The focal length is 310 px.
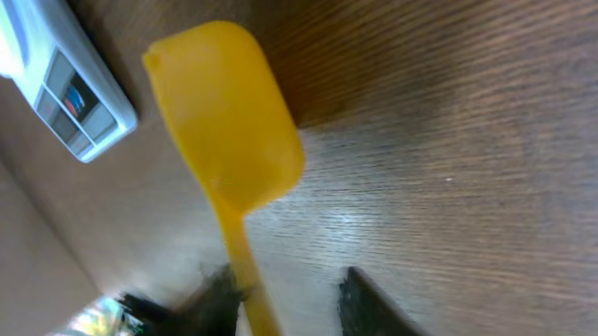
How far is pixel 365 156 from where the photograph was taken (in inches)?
4.82

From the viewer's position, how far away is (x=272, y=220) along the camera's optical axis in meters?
0.18

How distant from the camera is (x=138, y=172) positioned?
0.884ft

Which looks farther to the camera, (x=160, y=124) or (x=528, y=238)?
(x=160, y=124)

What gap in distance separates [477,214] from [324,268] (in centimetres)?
9.2

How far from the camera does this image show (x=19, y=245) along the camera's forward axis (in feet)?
2.64

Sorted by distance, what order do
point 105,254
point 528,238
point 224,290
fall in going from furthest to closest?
point 105,254 > point 528,238 > point 224,290

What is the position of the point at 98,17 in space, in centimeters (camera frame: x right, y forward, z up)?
(-12.4, 18.8, 9.3)

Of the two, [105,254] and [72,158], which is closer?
[72,158]

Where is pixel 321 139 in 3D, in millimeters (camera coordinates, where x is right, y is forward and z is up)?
(9, 131, 12)

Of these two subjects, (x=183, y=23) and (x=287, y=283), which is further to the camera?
(x=287, y=283)

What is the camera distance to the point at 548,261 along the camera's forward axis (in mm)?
100

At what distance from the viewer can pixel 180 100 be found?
87 mm

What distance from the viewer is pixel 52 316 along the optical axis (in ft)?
2.72

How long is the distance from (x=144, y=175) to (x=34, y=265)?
848 mm

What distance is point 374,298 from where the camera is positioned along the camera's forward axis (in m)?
0.07

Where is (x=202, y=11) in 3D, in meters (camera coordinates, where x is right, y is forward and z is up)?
(-0.043, 0.136, 0.069)

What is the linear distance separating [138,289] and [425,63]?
0.58 meters

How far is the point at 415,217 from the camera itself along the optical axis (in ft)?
0.40

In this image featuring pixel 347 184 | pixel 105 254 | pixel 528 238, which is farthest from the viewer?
pixel 105 254

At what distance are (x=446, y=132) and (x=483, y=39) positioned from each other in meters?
0.03

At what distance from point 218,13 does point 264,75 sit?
0.05 meters
